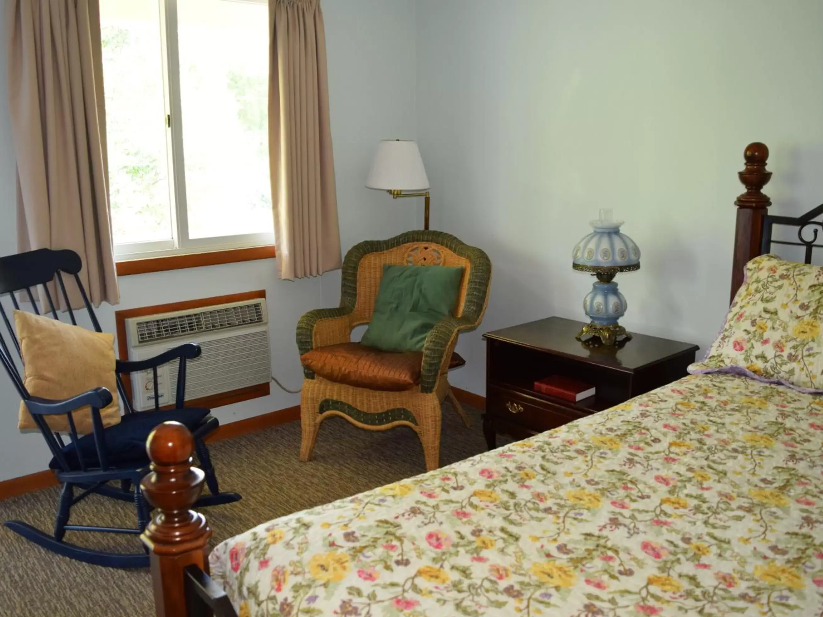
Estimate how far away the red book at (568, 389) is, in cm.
295.1
